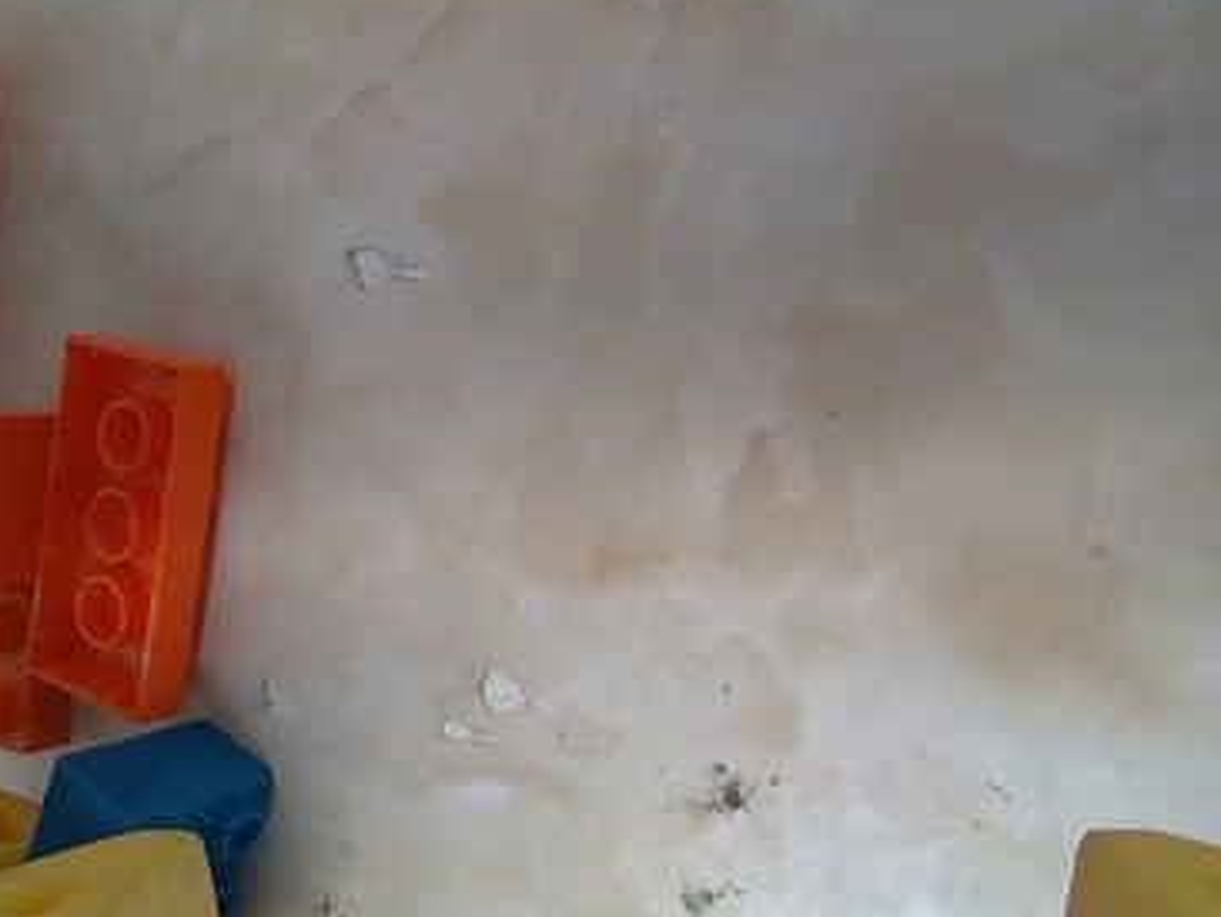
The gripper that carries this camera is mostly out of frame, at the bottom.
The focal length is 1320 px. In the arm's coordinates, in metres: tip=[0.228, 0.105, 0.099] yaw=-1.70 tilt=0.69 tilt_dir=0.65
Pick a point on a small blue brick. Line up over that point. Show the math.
Small blue brick: pixel (182, 778)
Where the gripper would land: (983, 679)
Offset right in the image ≈ -0.130 m
Offset up in the image ≈ -0.026 m
Image right, in the arm's axes = (cos(yaw), sin(yaw)) = (cos(-1.70), sin(-1.70)) = (-0.129, -0.992)
Image up, in the arm's axes = (-sin(yaw), cos(yaw)) = (0.992, -0.129)
Move = offset right * image right + offset up * image up = -0.130 * (-0.129, -0.992) + (-0.026) * (0.992, -0.129) = (-0.009, 0.132) m
Goal = tip + move = (0.228, 0.105) + (-0.009, 0.132) = (0.219, 0.237) m
Length of the move = sqrt((-0.009)^2 + 0.132^2) = 0.132 m
Lined up to begin with (within 0.02 m)? 0.132 >= 0.02, so no
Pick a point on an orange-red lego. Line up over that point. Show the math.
Orange-red lego: pixel (138, 450)
Where the gripper would land: (983, 679)
Offset right in the image ≈ -0.150 m
Offset up in the image ≈ 0.029 m
Image right, in the arm's axes = (cos(yaw), sin(yaw)) = (cos(-1.70), sin(-1.70)) = (-0.129, -0.992)
Image up, in the arm's axes = (-sin(yaw), cos(yaw)) = (0.992, -0.129)
Move = offset right * image right + offset up * image up = -0.150 * (-0.129, -0.992) + 0.029 * (0.992, -0.129) = (0.048, 0.145) m
Goal = tip + move = (0.228, 0.105) + (0.048, 0.145) = (0.276, 0.250) m
Length of the move = sqrt(0.048^2 + 0.145^2) = 0.153 m
Lined up to begin with (within 0.02 m)? 0.153 >= 0.02, so no
